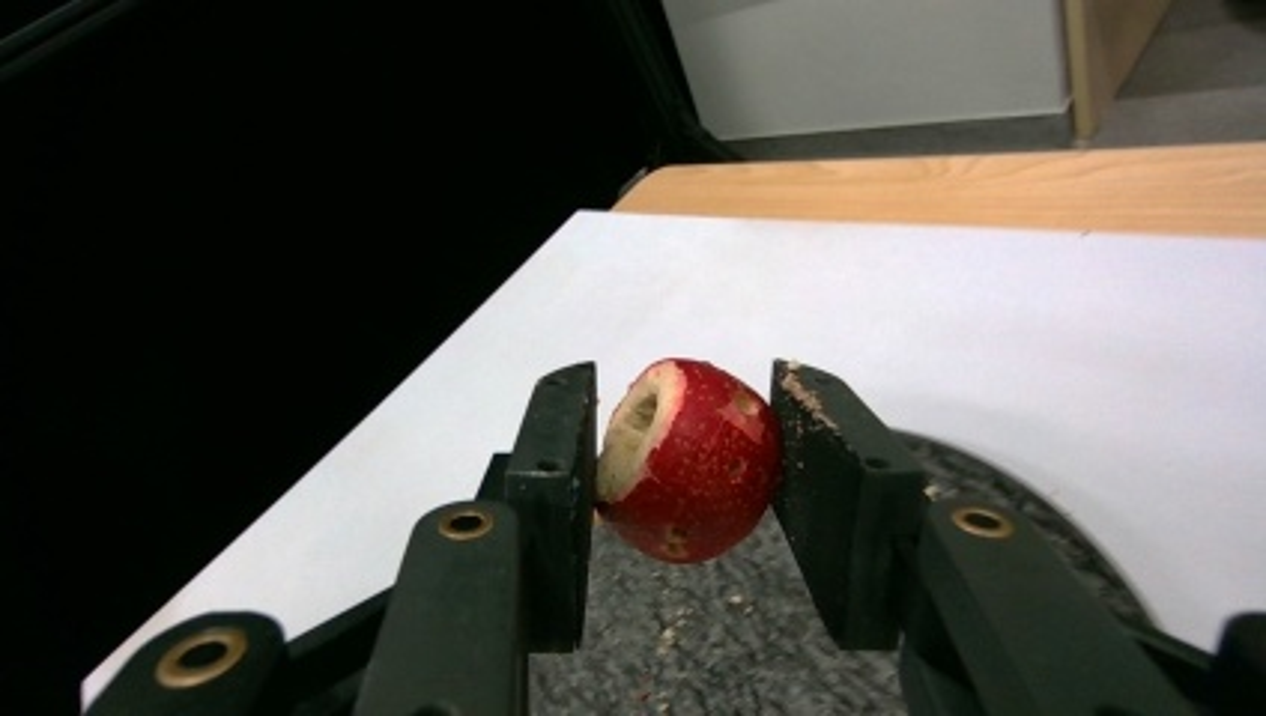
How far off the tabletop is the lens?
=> approx. 22.6 cm
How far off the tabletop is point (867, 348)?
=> approx. 0.0 cm
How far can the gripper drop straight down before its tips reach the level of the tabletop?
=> approx. 15.5 cm
